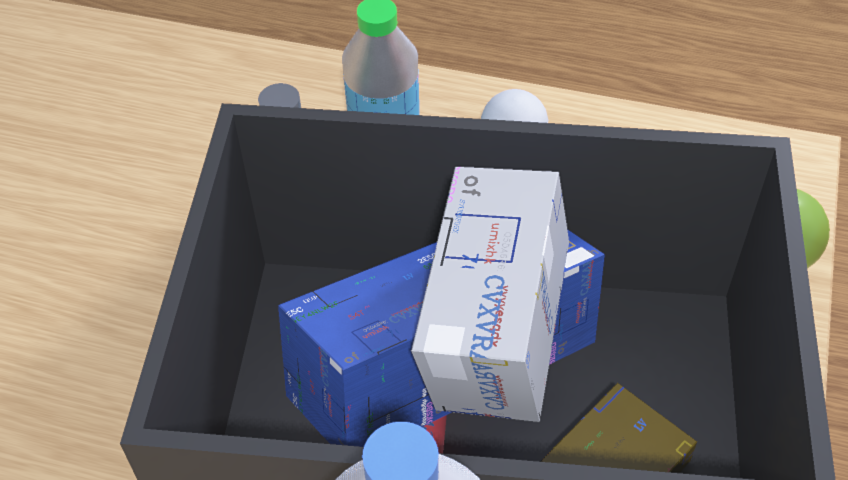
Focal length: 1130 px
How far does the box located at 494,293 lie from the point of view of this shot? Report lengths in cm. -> 62.7
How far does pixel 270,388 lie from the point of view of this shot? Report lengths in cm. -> 82.2
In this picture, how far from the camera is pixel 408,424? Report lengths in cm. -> 45.4
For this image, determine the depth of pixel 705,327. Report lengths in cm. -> 84.8
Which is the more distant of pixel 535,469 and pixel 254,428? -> pixel 254,428
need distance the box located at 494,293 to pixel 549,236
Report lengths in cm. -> 5.2
